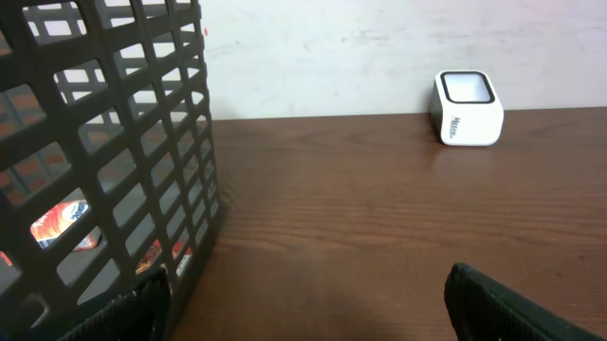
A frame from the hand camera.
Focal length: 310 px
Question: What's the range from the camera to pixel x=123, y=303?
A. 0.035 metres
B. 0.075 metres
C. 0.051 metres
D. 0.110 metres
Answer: B

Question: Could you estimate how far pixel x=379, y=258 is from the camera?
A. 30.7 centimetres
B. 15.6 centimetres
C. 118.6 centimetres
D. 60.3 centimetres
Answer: A

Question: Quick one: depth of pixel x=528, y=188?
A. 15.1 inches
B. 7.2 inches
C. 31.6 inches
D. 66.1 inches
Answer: A

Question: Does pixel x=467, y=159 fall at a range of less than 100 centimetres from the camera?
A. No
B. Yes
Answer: B

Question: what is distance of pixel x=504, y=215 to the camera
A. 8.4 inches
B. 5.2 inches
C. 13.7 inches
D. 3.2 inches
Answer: C

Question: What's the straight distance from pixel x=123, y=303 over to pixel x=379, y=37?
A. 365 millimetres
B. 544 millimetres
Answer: B

